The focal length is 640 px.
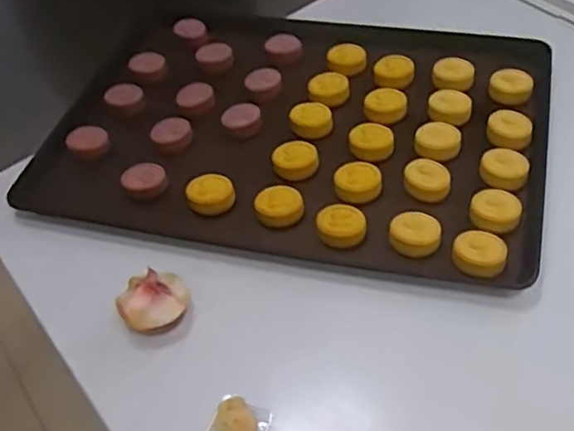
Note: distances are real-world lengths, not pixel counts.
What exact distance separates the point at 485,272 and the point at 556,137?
0.598 m

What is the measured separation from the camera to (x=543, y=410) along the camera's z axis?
3.504 feet

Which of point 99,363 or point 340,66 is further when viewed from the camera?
point 340,66

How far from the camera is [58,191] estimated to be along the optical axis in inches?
31.07

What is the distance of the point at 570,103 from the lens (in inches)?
43.28

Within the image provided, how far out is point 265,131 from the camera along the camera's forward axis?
799 mm

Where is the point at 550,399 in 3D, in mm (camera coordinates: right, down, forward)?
(448, 313, 1063)

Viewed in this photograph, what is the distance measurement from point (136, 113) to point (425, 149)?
365 mm

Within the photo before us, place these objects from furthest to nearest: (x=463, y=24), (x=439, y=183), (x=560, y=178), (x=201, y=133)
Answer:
(x=560, y=178) → (x=463, y=24) → (x=201, y=133) → (x=439, y=183)

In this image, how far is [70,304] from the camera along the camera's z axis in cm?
76.8

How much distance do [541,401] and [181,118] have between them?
764mm

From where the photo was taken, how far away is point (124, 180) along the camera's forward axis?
2.479 feet

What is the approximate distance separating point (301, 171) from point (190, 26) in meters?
0.321

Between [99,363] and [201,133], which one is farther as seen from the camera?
[201,133]

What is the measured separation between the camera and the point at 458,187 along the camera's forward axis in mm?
729

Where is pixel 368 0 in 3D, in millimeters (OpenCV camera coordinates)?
(129, -340, 998)

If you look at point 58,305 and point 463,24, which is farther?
point 463,24

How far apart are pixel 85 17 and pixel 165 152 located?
1.018 m

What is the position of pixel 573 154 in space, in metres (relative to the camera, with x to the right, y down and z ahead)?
(0.519, -0.111, 1.125)

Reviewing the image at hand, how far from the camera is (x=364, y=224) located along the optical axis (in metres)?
0.680

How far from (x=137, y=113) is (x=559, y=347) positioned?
805 millimetres

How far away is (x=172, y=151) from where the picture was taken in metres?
0.793

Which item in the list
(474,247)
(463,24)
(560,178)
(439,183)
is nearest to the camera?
(474,247)
